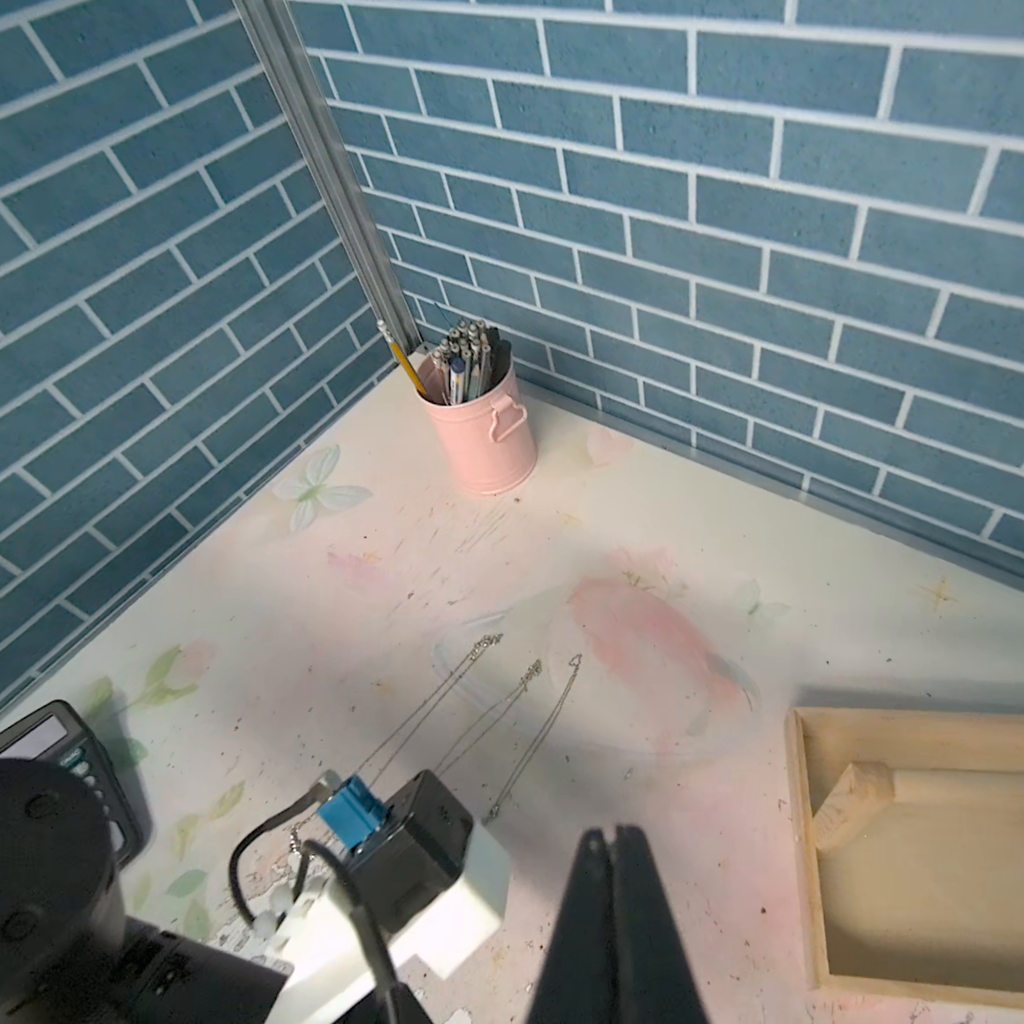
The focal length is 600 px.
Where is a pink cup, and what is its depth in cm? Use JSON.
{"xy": [481, 429], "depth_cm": 55.1}
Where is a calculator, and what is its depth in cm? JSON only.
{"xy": [51, 734], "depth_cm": 47.5}
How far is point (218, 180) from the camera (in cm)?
57.8
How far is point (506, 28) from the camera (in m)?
0.44
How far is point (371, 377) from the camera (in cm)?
81.3
